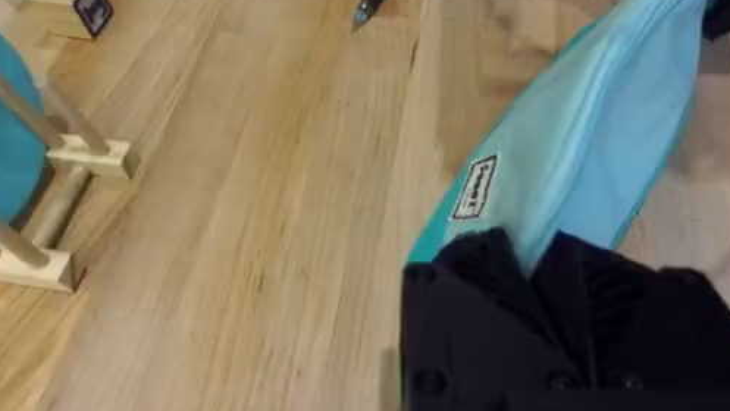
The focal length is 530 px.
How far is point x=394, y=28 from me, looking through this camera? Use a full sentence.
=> Looking through the camera, point x=394, y=28 is about 35.7 cm away.
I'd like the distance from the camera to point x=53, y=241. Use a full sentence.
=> The camera is separated from point x=53, y=241 by 28.2 cm.
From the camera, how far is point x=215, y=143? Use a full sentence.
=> Relative to the camera, point x=215, y=143 sits at a depth of 31.4 cm.
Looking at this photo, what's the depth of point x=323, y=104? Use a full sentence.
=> Seen from the camera, point x=323, y=104 lies at a depth of 32.6 cm.
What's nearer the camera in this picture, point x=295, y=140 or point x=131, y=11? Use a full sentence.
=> Between point x=295, y=140 and point x=131, y=11, the lens is nearest to point x=295, y=140.
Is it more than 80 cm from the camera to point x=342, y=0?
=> nope
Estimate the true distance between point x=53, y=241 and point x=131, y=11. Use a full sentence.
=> Point x=131, y=11 lies at a distance from point x=53, y=241 of about 17.9 cm.
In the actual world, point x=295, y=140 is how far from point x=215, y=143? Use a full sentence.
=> The vector from point x=295, y=140 to point x=215, y=143 has a length of 4.7 cm.
